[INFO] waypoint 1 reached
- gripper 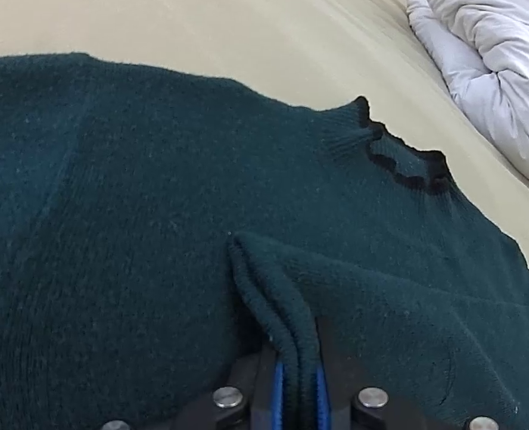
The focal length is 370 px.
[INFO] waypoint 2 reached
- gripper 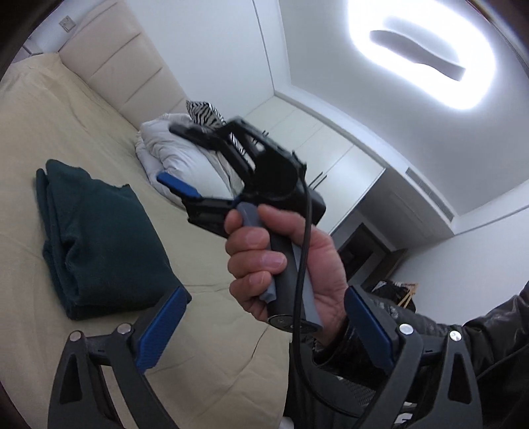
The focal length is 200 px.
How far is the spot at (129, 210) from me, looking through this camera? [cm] About 28.0 cm
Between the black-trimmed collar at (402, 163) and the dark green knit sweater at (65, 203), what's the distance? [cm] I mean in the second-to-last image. About 19.9 cm
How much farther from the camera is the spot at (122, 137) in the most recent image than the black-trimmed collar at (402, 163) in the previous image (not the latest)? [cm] 61.7 cm
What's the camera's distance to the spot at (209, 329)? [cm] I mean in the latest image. About 29.4 cm
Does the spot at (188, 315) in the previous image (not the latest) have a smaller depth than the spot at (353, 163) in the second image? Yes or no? Yes
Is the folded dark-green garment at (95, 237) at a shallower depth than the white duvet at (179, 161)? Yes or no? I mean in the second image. Yes
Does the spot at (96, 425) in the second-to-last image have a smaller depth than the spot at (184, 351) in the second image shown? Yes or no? Yes
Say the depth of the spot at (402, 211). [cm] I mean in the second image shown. About 253.1 cm
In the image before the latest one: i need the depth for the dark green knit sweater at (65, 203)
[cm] About 9.1 cm
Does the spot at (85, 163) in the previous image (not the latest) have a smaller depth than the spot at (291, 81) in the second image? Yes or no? Yes
